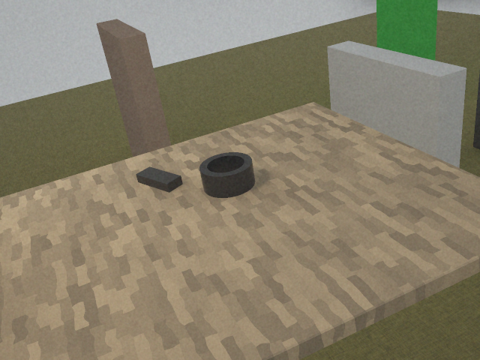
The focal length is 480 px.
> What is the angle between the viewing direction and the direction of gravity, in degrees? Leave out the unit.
62
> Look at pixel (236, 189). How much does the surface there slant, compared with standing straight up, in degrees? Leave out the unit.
0
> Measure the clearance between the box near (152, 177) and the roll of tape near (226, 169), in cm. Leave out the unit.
5.0
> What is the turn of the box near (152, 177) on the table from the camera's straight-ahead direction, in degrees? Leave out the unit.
46
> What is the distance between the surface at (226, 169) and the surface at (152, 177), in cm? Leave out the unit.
15.9
